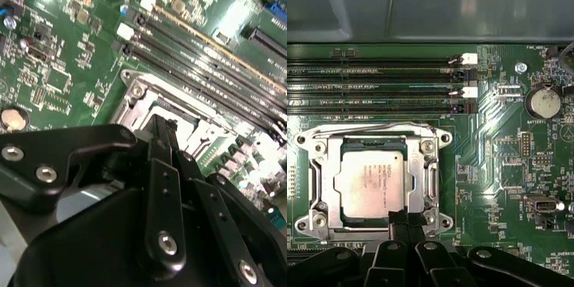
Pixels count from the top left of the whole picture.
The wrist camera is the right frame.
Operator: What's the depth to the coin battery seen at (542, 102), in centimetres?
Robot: Looks like 19.7 cm.
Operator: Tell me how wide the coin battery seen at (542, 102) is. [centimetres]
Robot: 2.3 cm or so.
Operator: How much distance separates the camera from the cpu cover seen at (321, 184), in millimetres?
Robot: Close to 193 mm.
